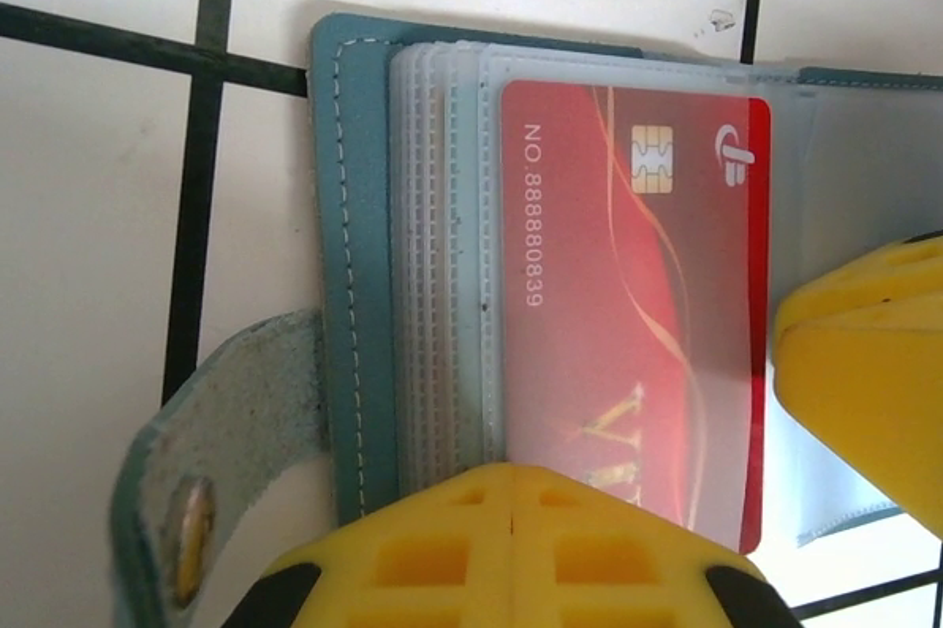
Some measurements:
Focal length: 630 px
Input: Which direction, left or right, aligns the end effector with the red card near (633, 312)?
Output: right
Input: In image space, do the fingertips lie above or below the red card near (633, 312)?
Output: below
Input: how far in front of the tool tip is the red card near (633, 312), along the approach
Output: 2.1 cm
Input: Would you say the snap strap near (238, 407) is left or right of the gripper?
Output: left
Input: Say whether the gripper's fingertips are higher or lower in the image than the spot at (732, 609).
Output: higher
